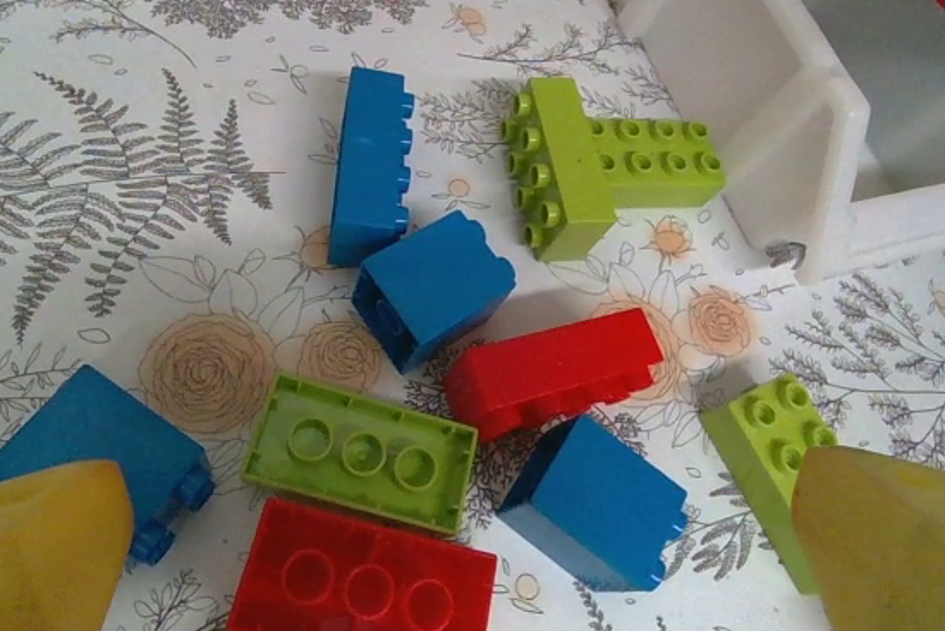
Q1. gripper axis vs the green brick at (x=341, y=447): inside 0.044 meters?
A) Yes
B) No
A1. B

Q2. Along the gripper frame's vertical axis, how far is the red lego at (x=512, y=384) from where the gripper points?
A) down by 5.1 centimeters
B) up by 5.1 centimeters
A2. A

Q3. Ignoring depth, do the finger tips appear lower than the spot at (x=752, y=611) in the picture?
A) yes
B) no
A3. B

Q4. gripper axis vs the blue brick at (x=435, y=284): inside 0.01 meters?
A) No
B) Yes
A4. A

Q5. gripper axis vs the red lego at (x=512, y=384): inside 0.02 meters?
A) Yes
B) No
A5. B

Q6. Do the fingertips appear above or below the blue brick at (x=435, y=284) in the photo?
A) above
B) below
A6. B

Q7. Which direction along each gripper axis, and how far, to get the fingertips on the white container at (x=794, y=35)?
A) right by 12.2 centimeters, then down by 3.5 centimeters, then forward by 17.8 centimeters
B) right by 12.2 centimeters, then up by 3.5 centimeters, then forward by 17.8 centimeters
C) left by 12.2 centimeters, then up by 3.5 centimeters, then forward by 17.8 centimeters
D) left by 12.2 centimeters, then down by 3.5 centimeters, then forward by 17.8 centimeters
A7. B

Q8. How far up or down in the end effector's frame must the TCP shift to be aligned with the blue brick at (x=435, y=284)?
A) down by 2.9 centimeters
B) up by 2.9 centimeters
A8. A

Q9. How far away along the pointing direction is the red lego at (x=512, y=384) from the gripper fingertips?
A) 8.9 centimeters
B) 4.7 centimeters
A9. A

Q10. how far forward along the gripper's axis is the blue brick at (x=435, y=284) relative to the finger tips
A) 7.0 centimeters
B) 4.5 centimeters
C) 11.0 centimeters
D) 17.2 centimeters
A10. C

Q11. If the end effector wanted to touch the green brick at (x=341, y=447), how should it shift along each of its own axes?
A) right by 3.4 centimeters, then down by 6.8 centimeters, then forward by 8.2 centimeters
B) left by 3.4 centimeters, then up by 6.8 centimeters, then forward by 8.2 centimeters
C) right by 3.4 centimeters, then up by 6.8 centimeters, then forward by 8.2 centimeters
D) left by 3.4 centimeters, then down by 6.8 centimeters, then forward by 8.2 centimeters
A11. D

